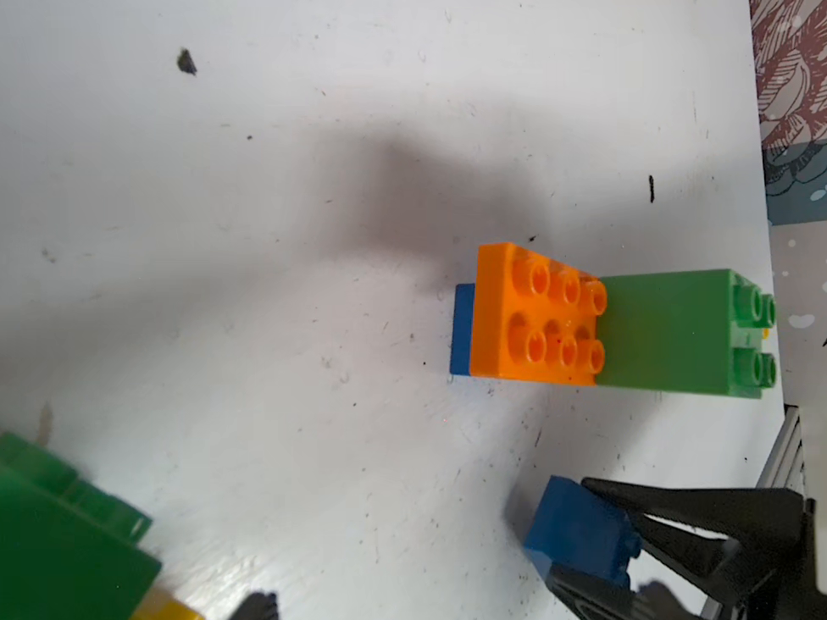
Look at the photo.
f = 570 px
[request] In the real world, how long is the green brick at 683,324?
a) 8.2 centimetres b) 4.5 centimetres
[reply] b
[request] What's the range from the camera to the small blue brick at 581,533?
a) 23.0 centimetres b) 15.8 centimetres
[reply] a
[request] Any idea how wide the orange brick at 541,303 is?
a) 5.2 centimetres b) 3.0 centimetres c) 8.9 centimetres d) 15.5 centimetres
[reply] b
